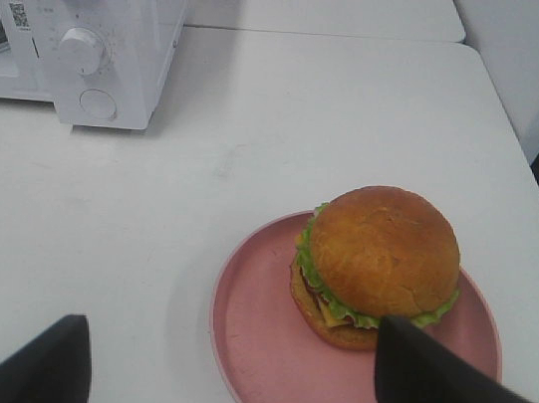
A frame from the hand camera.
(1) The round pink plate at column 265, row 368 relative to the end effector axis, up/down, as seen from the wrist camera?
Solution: down 159 mm
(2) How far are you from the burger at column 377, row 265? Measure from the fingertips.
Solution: 214 mm
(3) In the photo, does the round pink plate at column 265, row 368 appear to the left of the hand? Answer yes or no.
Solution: no
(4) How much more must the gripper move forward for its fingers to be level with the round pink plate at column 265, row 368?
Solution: 199 mm
